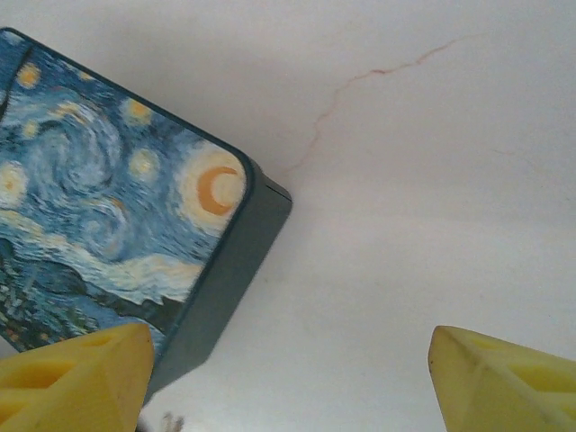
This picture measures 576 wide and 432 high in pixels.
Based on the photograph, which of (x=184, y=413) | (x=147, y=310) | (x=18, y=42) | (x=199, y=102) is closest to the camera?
(x=147, y=310)

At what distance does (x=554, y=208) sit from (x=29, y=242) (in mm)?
259

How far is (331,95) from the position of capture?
0.703 feet

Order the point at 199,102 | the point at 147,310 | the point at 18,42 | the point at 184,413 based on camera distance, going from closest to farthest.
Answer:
1. the point at 147,310
2. the point at 18,42
3. the point at 184,413
4. the point at 199,102

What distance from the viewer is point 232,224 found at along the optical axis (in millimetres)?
142

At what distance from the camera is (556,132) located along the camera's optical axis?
0.18 metres

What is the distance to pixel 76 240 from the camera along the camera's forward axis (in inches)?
6.25

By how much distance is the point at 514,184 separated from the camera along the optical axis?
0.18 m

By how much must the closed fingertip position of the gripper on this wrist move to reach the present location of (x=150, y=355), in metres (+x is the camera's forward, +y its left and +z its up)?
(0.001, 0.038, -0.004)

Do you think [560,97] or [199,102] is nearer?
[560,97]

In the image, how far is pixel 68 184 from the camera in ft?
0.54

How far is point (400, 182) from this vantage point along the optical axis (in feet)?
0.65

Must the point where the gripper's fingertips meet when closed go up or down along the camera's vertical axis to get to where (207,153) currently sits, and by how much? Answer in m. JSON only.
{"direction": "up", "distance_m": 0.060}

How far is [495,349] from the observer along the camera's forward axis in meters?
0.08

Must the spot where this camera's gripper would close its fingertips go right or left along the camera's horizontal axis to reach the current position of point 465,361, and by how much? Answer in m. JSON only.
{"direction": "right", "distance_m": 0.038}

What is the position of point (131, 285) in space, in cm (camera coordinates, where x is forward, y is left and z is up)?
(14.9, 6.5, -3.0)

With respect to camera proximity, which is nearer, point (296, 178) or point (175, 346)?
point (175, 346)

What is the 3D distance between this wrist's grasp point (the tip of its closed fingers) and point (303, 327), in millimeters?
114

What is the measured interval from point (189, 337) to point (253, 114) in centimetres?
13.8

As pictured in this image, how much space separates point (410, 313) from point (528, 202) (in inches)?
3.29

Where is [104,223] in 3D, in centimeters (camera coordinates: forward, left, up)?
(15.6, 8.0, -0.3)

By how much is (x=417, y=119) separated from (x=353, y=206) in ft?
0.20

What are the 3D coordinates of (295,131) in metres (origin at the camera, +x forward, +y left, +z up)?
(0.218, -0.006, 0.052)

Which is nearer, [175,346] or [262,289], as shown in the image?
[175,346]

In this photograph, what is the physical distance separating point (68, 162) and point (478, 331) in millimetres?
218

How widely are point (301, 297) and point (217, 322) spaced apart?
5.0 centimetres

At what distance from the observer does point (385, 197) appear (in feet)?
0.66
